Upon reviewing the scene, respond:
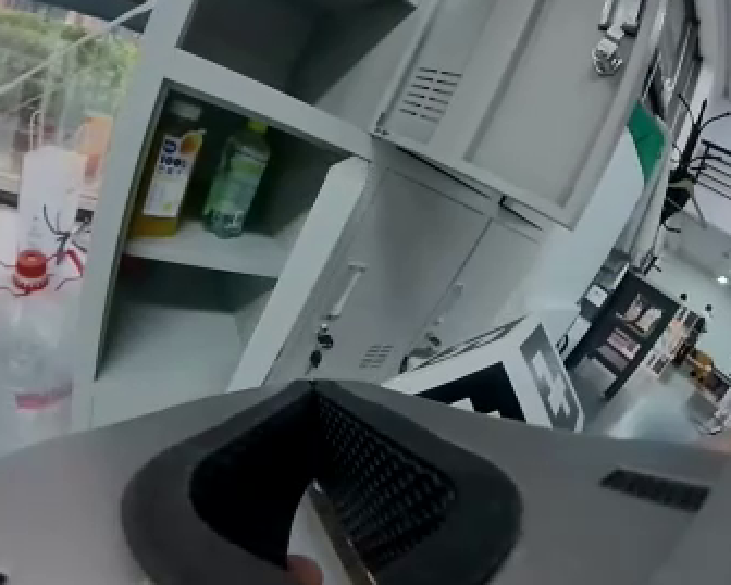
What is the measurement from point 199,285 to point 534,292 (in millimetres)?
861

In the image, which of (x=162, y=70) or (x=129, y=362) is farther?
(x=129, y=362)

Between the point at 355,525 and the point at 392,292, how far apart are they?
1.619 ft

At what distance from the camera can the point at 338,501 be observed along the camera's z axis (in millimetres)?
100

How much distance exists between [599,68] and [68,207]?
948mm

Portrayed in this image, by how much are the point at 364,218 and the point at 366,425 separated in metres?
0.380

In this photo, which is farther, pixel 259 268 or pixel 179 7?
pixel 259 268

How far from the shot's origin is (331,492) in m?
0.103

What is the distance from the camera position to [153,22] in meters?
0.179

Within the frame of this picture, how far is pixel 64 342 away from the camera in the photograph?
0.460 metres

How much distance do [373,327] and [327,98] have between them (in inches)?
16.30

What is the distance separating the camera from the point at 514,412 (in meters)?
0.127

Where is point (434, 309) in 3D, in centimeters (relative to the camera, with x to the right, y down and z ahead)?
(14.1, 3.7, 69.2)

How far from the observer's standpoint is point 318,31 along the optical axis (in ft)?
1.711

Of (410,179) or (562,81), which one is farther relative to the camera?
(410,179)

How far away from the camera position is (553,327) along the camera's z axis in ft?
3.488

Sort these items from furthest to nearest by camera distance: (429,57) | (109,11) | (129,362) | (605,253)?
(605,253) → (109,11) → (129,362) → (429,57)

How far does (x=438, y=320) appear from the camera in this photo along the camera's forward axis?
0.731 metres

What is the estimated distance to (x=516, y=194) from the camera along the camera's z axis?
0.251 m

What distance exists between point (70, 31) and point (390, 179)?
955 millimetres

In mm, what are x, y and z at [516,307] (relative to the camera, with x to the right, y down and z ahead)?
(404, 49, 877)

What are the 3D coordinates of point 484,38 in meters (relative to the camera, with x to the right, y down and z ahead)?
(0.129, -0.243, 0.261)

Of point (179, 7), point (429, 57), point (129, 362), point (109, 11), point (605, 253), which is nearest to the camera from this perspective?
point (179, 7)
